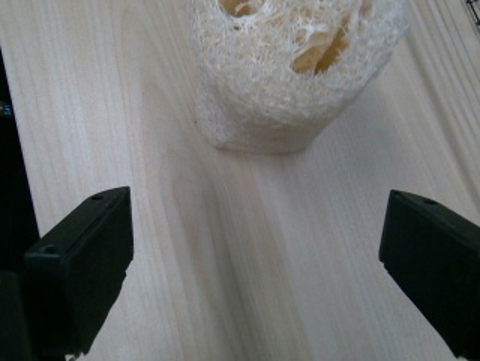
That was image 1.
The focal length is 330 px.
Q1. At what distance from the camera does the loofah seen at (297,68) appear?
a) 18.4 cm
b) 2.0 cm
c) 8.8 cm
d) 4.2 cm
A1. c)

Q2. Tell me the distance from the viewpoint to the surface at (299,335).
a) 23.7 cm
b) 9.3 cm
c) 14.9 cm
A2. c)

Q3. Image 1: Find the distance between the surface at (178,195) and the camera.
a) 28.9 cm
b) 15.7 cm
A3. b)

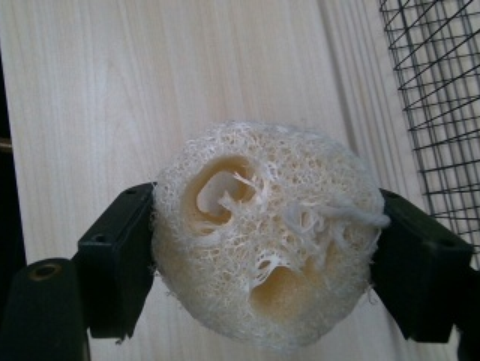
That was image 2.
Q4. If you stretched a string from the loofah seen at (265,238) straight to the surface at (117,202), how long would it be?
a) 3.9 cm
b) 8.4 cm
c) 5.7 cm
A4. a)

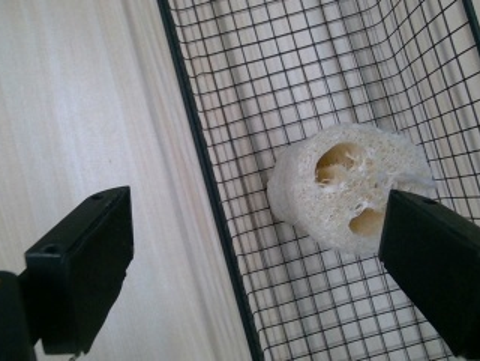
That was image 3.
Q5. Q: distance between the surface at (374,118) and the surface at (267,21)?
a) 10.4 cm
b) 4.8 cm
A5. a)

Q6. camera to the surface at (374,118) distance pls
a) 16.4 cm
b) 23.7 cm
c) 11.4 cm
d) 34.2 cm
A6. b)

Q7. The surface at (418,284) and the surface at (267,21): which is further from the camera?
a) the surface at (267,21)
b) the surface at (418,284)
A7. a)

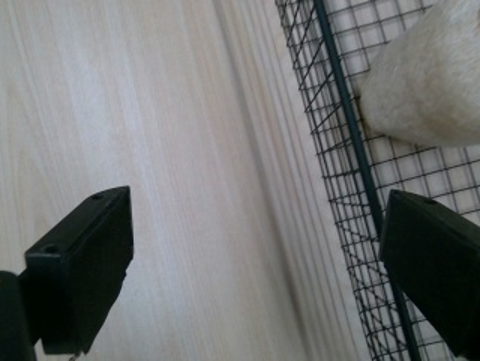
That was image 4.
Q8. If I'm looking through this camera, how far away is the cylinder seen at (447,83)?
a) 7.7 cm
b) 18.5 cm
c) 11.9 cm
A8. c)

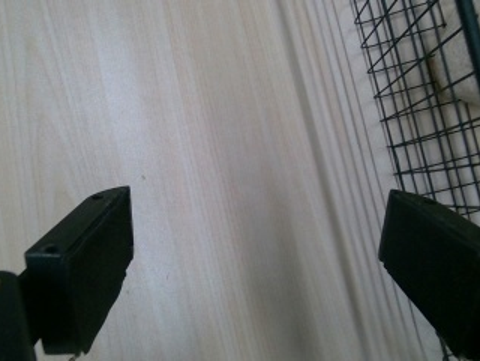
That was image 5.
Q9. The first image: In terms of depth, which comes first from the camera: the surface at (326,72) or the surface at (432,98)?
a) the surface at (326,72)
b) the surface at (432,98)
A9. a)

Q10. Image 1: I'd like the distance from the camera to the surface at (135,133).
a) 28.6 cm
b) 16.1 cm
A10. b)

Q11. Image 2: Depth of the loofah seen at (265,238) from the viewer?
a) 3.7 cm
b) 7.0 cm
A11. b)

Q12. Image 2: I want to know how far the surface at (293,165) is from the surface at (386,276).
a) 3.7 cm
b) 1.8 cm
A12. a)

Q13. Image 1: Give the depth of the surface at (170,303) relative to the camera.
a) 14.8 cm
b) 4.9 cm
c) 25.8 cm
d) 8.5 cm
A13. a)

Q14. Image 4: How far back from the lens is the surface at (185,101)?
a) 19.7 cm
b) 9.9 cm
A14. a)

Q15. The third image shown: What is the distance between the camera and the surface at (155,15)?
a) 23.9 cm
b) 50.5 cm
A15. a)

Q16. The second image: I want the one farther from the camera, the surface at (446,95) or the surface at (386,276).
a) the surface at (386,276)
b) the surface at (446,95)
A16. b)

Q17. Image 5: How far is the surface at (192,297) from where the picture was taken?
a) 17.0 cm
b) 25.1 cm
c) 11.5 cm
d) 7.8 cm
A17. a)

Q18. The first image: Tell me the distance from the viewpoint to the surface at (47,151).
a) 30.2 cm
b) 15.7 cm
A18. b)

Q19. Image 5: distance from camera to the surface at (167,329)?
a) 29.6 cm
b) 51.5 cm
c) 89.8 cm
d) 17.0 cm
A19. d)

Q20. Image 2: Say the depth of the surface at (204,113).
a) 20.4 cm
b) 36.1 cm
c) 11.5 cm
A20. a)

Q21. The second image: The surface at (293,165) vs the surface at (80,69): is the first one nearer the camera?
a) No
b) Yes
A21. b)

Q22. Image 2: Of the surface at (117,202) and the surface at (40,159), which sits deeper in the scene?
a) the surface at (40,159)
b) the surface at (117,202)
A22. a)

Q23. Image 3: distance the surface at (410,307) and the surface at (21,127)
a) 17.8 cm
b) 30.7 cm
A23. b)

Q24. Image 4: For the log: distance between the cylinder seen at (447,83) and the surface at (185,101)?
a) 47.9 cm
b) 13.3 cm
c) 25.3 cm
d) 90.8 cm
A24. b)

